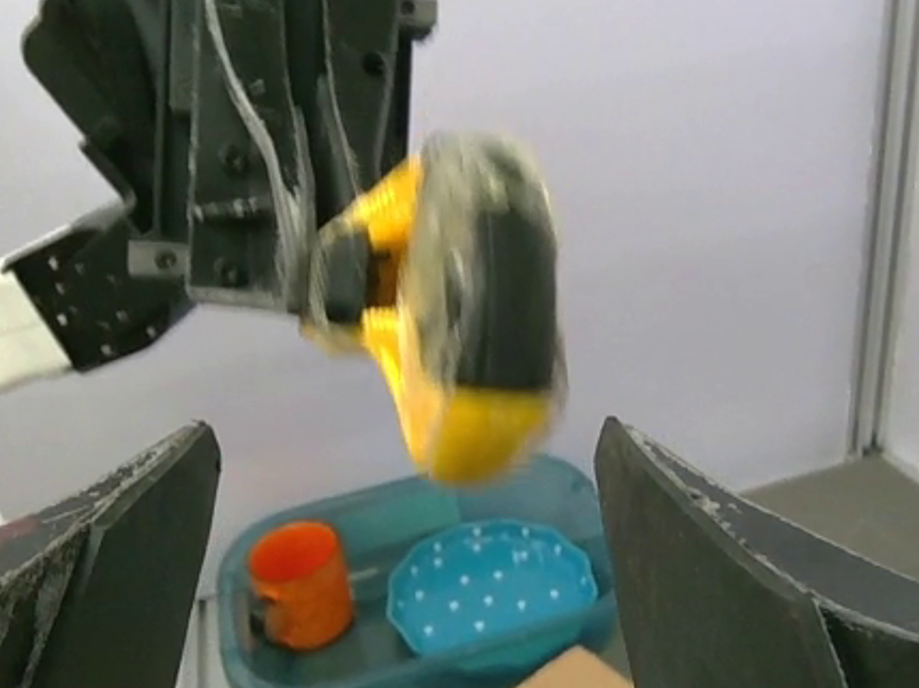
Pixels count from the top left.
Estimate the camera-relative 3D coordinates of the orange cup. Units: mm. Axes: x right, y down, z forward. (-126, 224, 803)
